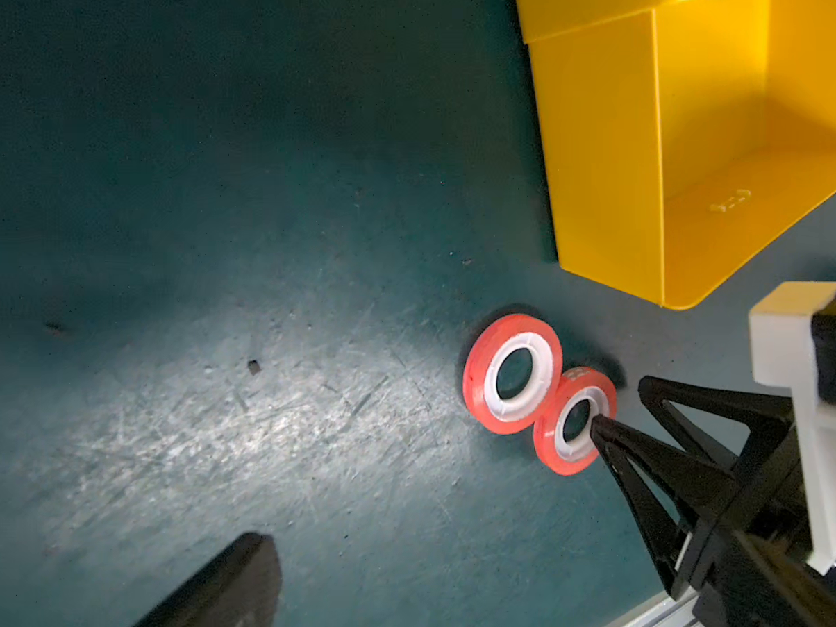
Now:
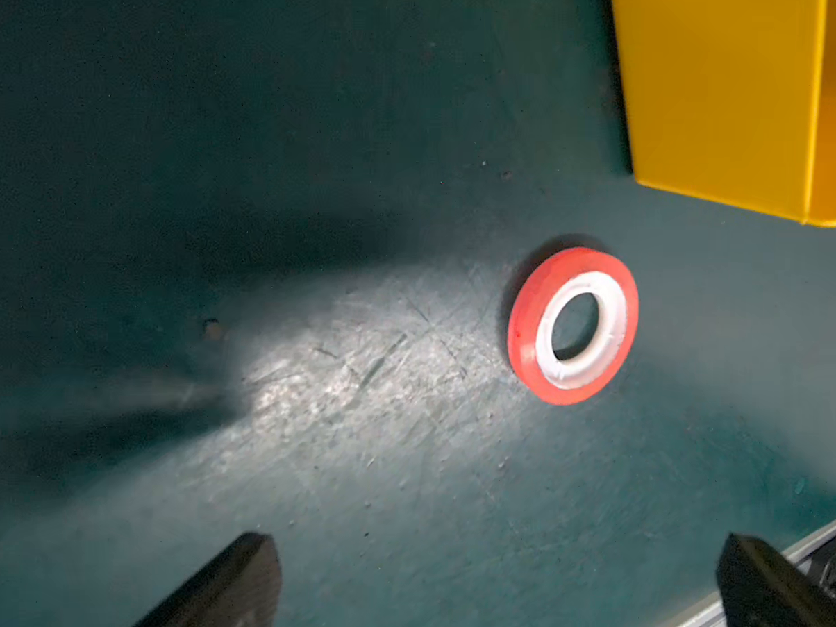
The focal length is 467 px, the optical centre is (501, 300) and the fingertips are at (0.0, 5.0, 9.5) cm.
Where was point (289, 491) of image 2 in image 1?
[291, 496]
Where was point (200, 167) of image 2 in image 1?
[258, 254]
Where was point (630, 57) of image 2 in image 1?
[554, 183]
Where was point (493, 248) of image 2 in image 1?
[455, 313]
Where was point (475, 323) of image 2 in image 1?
[439, 369]
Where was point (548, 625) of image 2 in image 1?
out of view
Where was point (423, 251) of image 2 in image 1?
[404, 315]
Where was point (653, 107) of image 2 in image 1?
[570, 219]
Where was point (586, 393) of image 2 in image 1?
[522, 425]
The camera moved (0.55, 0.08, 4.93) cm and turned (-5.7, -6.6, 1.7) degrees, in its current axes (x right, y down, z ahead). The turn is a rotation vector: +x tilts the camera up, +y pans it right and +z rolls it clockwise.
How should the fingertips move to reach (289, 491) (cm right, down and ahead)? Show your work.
Same point in image 1: (291, 496)
Lens distortion: small
With the camera's turn undone = (291, 496) rotated by (5.7, 6.6, -1.7) degrees = (364, 441)
Parallax in x = 364 - 289 = 75 px
Pixels from centre = 364 - 501 = -137 px
Depth = (focal length · move right - pixels from centre · move ahead) / parallax = (467 · 0.55 - (-137) · 4.93) / 75 = (256.85 - (-675.41)) / 75 = 932.26 / 75 = 12.4 cm
Right of the camera ≈ -5.6 cm
Down from the camera ≈ 4.8 cm
Offset = (right, down, depth) - fingertips = (-5.6, 4.8, 12.4) - (0.0, 5.0, 9.5) = (-5.6, -0.2, 2.9) cm
Would the fingertips close on that exact spot? no
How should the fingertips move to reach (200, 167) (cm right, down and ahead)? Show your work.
Same point in image 1: (258, 254)
Lens distortion: small
With the camera's turn undone = (258, 254) rotated by (5.7, 6.6, -1.7) degrees = (318, 216)
Parallax in x = 318 - 200 = 118 px
Pixels from centre = 318 - 501 = -183 px
Depth = (focal length · move right - pixels from centre · move ahead) / parallax = (467 · 0.55 - (-183) · 4.93) / 118 = (256.85 - (-902.19)) / 118 = 1159.04 / 118 = 9.8 cm
Right of the camera ≈ -6.3 cm
Down from the camera ≈ -2.6 cm
Offset = (right, down, depth) - fingertips = (-6.3, -2.6, 9.8) - (0.0, 5.0, 9.5) = (-6.3, -7.6, 0.3) cm
Would the fingertips close on that exact spot? no
